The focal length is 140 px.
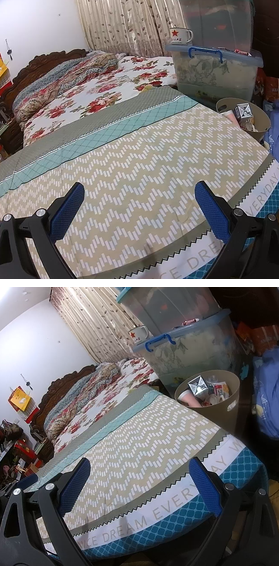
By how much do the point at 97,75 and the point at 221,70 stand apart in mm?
1308

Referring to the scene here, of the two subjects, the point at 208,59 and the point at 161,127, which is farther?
the point at 208,59

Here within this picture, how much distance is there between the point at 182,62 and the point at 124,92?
1.253 ft

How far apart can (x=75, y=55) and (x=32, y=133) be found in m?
1.87

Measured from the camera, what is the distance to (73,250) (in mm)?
162

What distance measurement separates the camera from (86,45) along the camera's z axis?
6.484 feet

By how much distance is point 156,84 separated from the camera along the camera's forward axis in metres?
0.81

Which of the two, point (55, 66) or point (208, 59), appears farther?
point (55, 66)

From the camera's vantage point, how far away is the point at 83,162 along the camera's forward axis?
323 millimetres

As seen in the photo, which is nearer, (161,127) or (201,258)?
(201,258)

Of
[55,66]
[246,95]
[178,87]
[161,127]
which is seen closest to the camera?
[161,127]

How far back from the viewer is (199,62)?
20.04 inches

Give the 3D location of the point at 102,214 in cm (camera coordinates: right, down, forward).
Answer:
(-6.6, 13.3, 21.5)

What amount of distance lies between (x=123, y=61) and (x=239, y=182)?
5.461 feet

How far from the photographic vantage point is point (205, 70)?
20.18 inches

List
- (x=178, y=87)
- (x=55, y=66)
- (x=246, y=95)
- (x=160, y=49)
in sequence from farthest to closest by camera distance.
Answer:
(x=55, y=66) → (x=160, y=49) → (x=178, y=87) → (x=246, y=95)

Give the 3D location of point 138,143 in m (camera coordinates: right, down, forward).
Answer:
(-0.003, 0.009, 0.340)

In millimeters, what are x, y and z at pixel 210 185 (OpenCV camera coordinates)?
(130, 83, 220)

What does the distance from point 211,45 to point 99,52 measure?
1867mm

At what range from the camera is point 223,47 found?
427 millimetres

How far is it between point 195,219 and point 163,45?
1533 mm

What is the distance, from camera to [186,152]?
0.950ft

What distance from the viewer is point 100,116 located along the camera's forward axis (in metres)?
0.50
